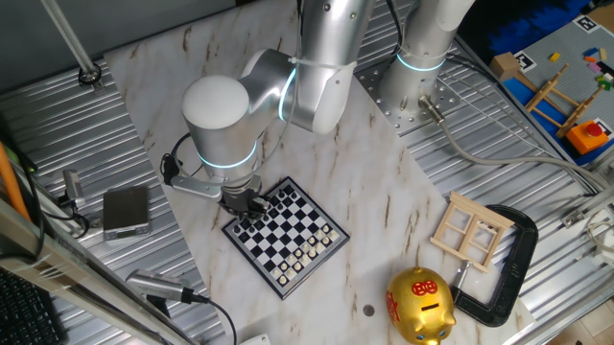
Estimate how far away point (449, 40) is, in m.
1.015
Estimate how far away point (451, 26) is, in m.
0.963
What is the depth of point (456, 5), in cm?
89.2
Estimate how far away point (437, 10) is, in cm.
90.8
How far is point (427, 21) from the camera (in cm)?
95.7
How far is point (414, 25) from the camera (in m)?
0.990
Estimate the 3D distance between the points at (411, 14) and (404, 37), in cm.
5.6
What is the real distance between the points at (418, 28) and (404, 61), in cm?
11.2
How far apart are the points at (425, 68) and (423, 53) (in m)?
0.053
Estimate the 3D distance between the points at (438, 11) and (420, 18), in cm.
6.0
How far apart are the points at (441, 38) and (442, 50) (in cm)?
4.6
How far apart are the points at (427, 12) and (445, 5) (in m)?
0.060
